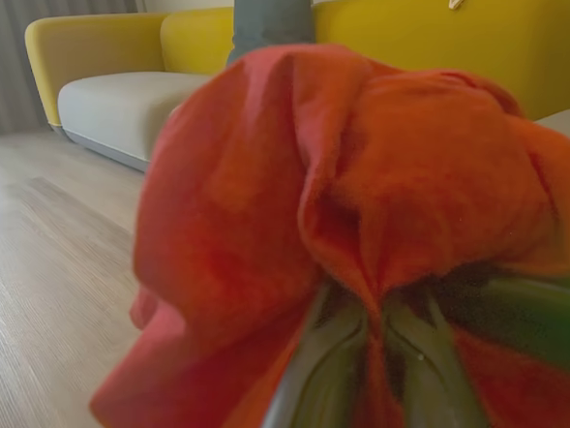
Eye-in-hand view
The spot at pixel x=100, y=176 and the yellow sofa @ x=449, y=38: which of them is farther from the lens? The farther one is the spot at pixel x=100, y=176.
